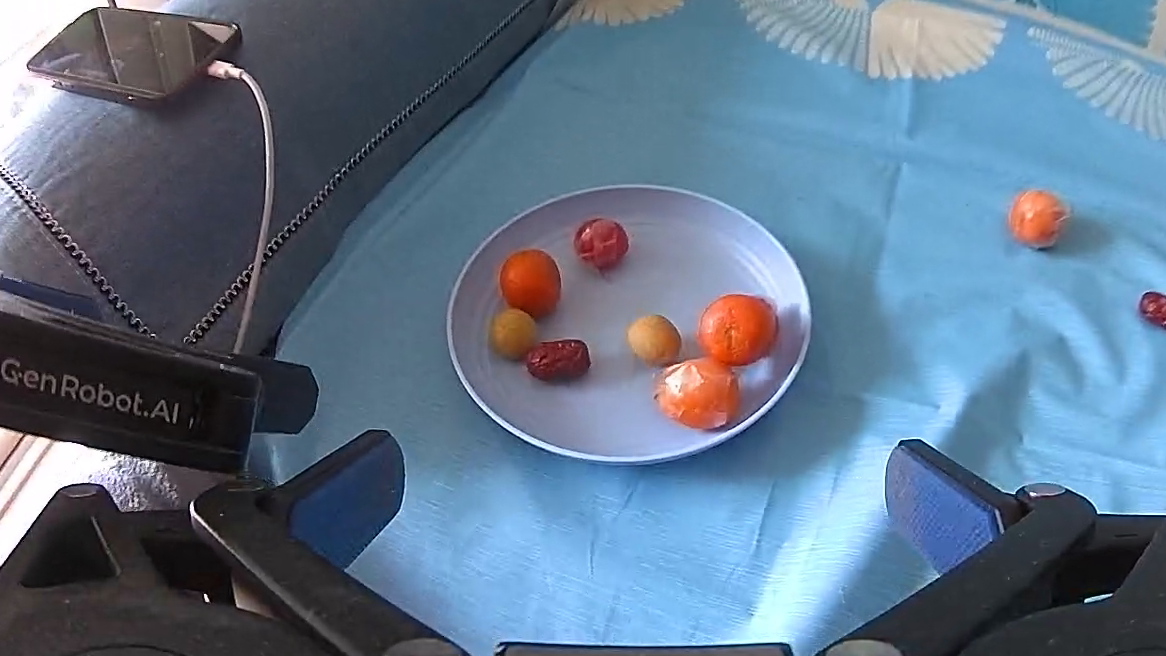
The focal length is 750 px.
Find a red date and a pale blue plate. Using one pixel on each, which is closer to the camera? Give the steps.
Red date: pixel (554, 361), depth ≈ 37.9 cm
Pale blue plate: pixel (693, 248), depth ≈ 44.6 cm
Comparison: 37.9 < 44.6
Closer: red date
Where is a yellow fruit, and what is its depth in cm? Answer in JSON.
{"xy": [654, 338], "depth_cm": 38.8}
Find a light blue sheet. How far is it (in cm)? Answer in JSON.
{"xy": [677, 537], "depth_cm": 32.9}
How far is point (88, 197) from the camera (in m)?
0.306
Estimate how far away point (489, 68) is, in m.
0.605
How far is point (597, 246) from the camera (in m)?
0.431
